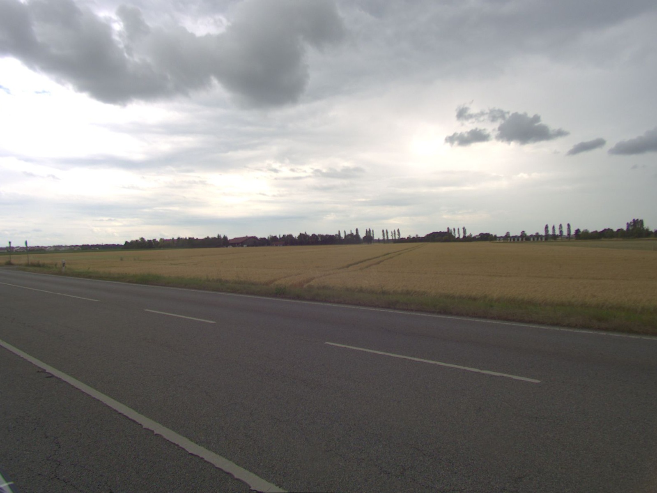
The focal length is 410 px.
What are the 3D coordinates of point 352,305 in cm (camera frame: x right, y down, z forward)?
(63, 155, 1127)

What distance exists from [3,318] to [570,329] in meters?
12.0

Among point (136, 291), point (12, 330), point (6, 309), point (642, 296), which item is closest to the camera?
point (12, 330)

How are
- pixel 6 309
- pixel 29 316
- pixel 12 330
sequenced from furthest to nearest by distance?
pixel 6 309 → pixel 29 316 → pixel 12 330

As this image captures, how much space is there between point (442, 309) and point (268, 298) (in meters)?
5.66

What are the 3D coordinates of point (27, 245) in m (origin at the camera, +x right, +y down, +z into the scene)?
(-31.63, -0.08, 40.69)

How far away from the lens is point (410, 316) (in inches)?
370

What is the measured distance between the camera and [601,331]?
7.83 meters

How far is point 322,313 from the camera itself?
9.87 meters

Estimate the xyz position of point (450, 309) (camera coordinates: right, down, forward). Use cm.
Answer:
(284, 145, 992)

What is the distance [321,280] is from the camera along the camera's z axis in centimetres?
1941

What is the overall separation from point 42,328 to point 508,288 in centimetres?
1364

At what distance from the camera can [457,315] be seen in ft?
31.3

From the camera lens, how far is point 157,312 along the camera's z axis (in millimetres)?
10045

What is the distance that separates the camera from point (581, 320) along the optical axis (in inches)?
329

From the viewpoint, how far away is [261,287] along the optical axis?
634 inches

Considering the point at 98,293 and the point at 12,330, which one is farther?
the point at 98,293

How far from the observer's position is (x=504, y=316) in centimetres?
910

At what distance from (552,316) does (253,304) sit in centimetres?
729

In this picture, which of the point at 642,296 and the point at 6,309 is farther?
the point at 642,296

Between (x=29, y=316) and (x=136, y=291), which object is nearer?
(x=29, y=316)

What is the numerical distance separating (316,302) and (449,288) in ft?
17.5

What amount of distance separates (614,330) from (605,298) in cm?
428
